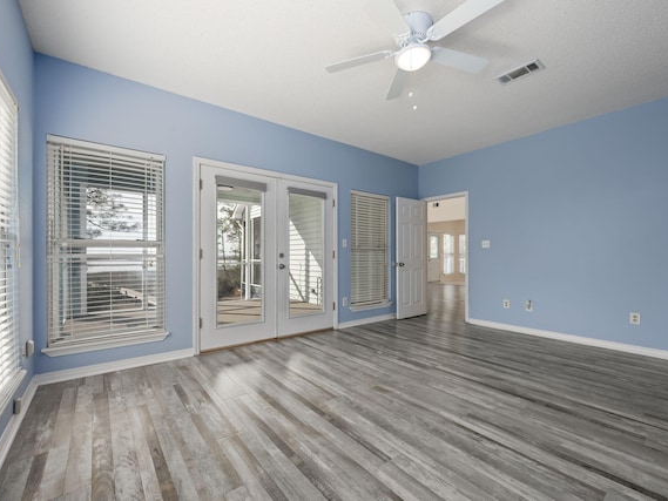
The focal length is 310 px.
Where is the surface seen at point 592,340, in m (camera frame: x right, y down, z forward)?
(3.17, 1.11, 3.89)

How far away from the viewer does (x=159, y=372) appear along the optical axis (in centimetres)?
275

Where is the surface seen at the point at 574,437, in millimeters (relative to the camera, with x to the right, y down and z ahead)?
(1437, 1118, 1889)

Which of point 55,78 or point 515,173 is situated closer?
point 55,78

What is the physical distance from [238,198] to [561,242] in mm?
4236

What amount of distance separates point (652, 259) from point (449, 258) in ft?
33.0

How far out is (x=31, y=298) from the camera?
2.34 meters

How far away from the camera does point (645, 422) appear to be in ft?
6.81

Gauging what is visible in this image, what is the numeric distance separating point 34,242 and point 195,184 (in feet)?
4.64

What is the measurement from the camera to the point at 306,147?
4.21 m

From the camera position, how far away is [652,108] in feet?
11.6

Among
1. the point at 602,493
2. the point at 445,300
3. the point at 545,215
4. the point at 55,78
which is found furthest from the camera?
the point at 445,300

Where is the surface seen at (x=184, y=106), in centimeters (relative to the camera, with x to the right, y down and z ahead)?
(-160, -154, 319)

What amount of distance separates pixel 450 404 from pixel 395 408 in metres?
0.43

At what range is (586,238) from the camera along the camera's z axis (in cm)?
399

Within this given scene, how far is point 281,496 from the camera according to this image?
137 cm

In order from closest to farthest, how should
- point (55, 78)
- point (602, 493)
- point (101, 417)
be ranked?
point (602, 493) < point (101, 417) < point (55, 78)

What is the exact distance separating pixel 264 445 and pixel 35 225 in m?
2.54

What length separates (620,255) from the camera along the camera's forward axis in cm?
374

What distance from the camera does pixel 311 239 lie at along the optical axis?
4338 mm

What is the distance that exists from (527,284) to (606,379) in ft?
6.02

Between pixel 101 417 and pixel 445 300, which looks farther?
pixel 445 300

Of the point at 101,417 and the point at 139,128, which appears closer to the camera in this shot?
the point at 101,417
